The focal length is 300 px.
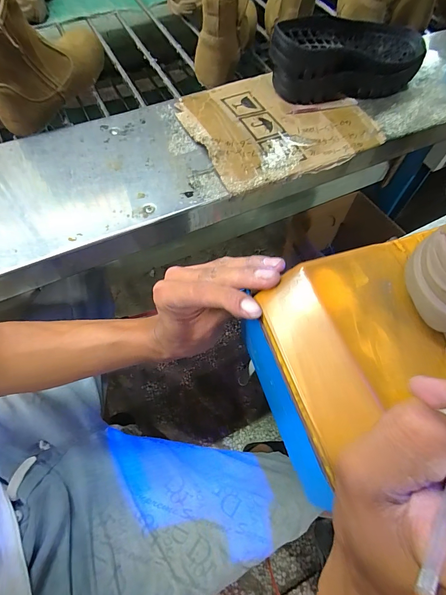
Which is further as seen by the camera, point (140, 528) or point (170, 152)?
point (170, 152)

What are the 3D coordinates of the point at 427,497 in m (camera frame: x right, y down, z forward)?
(0.070, 0.069, 0.100)

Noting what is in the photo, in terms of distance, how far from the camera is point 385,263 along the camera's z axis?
0.21 meters

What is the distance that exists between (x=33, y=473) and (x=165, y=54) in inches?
57.14

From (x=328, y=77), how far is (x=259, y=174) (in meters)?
0.21

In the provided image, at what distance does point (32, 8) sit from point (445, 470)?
1.09 metres

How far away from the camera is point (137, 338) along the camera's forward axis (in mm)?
315

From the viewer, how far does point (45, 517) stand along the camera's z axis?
34.4cm

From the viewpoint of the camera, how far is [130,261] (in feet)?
2.44

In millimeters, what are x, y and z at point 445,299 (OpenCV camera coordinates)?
(118, 3, 161)

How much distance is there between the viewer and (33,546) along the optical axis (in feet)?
1.04

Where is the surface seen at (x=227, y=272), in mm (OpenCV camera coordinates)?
(3, -17, 235)

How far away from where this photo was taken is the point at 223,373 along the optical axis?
103.1 centimetres

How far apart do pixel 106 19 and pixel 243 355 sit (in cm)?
124.6

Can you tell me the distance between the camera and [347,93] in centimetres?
54.2

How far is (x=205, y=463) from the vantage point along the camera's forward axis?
458 mm

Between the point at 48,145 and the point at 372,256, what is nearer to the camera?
the point at 372,256

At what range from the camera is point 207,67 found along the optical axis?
60.5 cm

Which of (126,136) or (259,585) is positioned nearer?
(126,136)

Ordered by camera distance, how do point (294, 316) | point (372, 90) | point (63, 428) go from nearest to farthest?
point (294, 316), point (63, 428), point (372, 90)

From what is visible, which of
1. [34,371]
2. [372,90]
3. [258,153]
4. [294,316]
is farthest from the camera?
[372,90]

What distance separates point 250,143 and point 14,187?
0.35 m

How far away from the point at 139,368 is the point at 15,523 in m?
0.71
